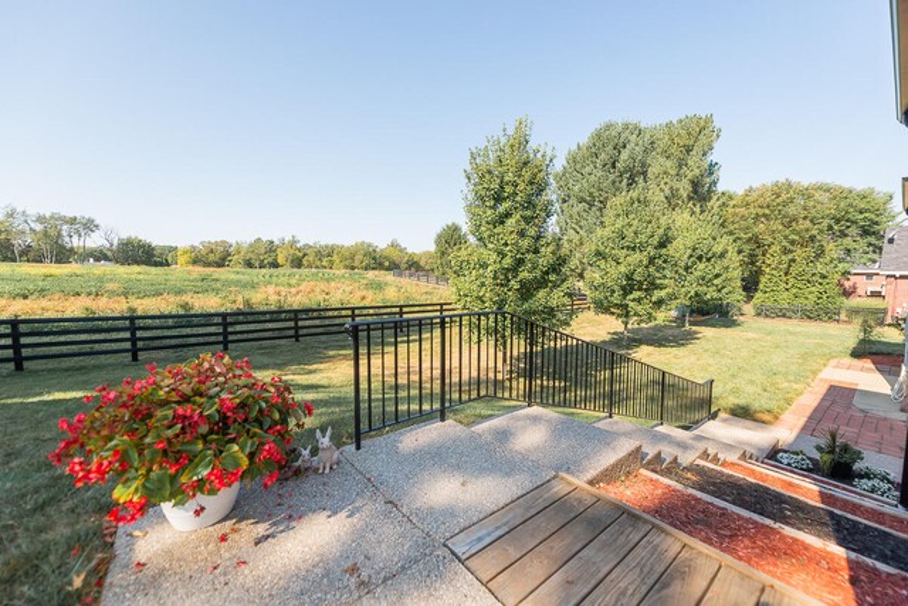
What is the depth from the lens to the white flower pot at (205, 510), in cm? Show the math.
Edge pixels: (161, 510), (240, 489)
Actual size across the view ~ 40.4 cm
Apparent size = sqrt((240 - 161)**2 + (510 - 489)**2) = 82 px
Focal length ~ 350 px
Distance = focal length * actual size / apparent size = 350 * 40.4 / 82 = 172.4 cm
